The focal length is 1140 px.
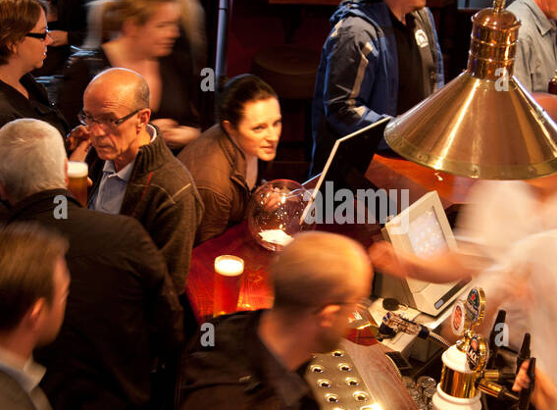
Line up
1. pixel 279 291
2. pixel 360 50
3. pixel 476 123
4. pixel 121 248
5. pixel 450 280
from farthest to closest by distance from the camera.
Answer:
pixel 360 50, pixel 450 280, pixel 121 248, pixel 279 291, pixel 476 123

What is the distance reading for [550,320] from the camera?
3390 mm

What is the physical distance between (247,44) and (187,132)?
2481mm

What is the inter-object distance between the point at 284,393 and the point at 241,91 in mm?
1640

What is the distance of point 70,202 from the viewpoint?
3.24 meters

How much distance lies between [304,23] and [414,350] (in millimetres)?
3784

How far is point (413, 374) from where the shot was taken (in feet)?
11.7

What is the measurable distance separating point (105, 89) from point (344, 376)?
4.04ft

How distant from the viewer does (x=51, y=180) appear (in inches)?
132

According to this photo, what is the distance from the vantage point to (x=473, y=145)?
7.10ft

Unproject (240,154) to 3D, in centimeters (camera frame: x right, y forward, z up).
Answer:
(-13, 410, 18)

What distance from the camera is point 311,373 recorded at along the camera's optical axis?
3.33m

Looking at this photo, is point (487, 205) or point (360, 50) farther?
point (360, 50)

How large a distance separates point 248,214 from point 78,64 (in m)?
1.14

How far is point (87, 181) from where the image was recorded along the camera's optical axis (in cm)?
403

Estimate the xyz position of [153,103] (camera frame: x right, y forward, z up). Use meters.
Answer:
(-0.51, 4.76, 0.41)

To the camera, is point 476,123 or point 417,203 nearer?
point 476,123

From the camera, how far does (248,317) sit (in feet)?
9.25

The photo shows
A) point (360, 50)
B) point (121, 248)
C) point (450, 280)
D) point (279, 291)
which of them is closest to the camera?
point (279, 291)

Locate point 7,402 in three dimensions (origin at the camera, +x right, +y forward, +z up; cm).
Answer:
(-58, 248, -43)

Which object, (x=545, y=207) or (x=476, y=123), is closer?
(x=476, y=123)

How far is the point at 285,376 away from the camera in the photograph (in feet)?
8.62

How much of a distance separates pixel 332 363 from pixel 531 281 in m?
0.65
